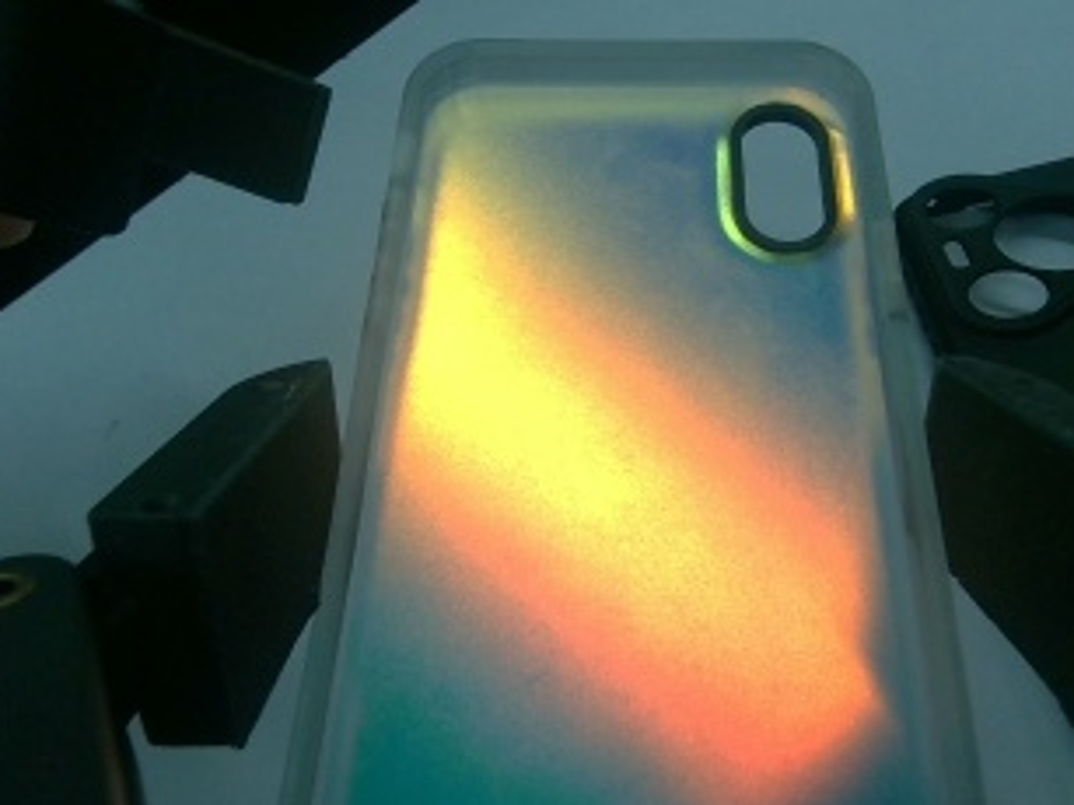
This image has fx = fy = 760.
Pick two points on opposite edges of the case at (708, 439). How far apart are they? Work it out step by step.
True size ≈ 6.7 cm
Edges: (348, 439), (918, 439)
Apparent size = 918 - 348 = 570 px
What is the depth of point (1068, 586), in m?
0.073
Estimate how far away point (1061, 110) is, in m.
0.240
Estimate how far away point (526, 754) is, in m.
0.073
